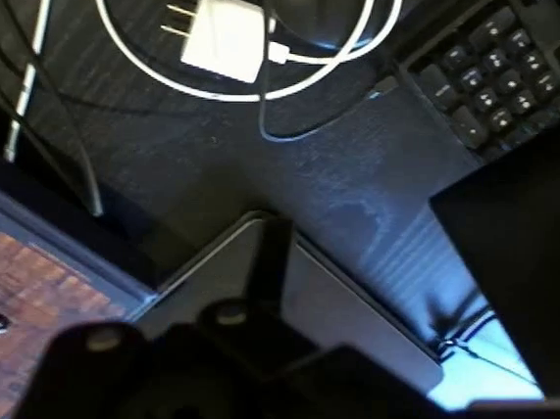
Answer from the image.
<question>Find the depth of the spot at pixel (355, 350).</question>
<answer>Around 9.8 cm</answer>
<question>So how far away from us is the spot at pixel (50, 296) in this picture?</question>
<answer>Around 44.9 cm</answer>
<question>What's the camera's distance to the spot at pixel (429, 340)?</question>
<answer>Around 61.5 cm</answer>
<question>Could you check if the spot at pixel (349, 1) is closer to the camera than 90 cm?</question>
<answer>Yes</answer>
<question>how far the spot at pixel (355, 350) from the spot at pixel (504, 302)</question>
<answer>Around 28.8 cm</answer>
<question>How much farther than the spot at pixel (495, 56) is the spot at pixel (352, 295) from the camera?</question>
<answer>Around 12.3 cm</answer>
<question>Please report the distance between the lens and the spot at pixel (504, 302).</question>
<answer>Around 36.4 cm</answer>
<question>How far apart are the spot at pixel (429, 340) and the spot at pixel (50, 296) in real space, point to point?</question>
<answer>Around 31.7 cm</answer>
